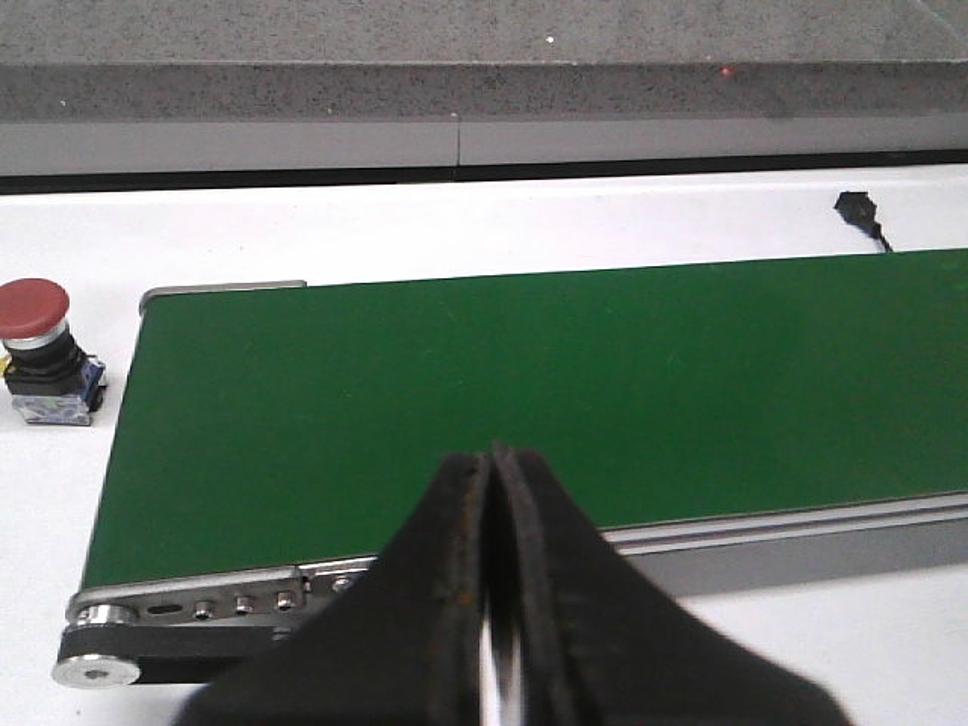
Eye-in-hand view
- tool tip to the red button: 32.0 centimetres
